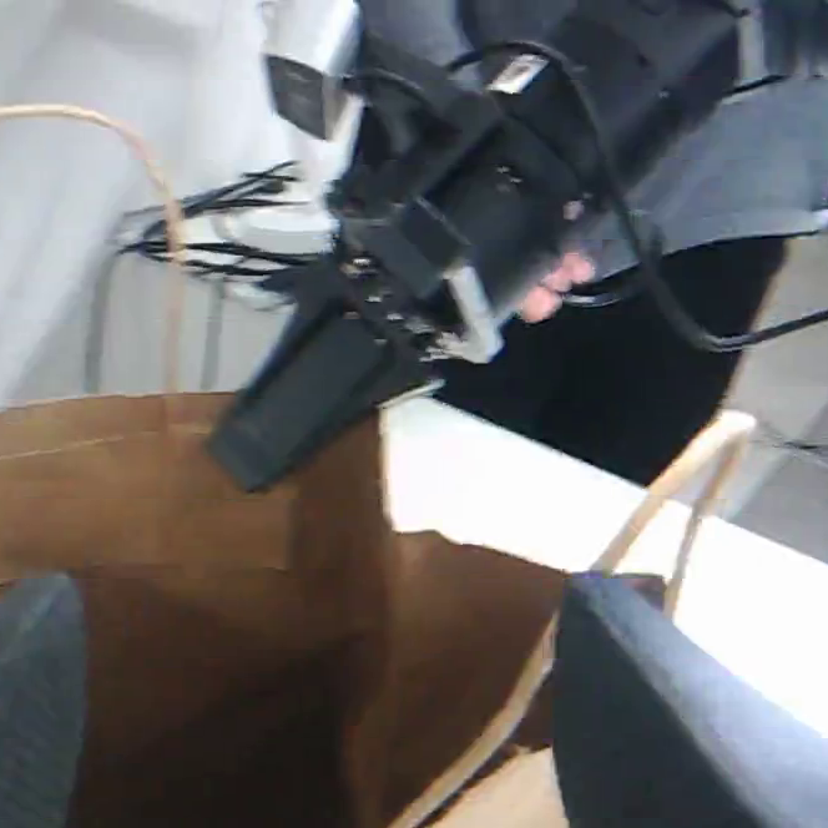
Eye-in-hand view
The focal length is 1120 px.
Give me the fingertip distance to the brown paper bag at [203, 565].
Roughly 29.1 cm.
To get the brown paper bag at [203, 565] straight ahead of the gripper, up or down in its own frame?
Down.
